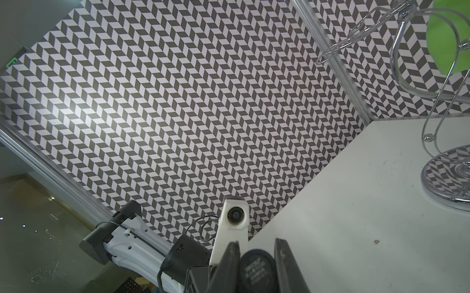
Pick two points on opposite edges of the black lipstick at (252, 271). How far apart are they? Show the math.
Real span ≈ 1.6 cm
Edges: (238, 271), (276, 271)
Span in the image = 276 − 238 = 38 px
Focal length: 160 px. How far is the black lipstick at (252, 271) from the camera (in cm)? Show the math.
Distance from the camera = focal length × real span ÷ span in the image = 160 × 1.6 ÷ 38 = 6.7 cm
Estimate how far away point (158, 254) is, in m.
0.301
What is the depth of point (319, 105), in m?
0.662
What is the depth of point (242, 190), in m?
0.657
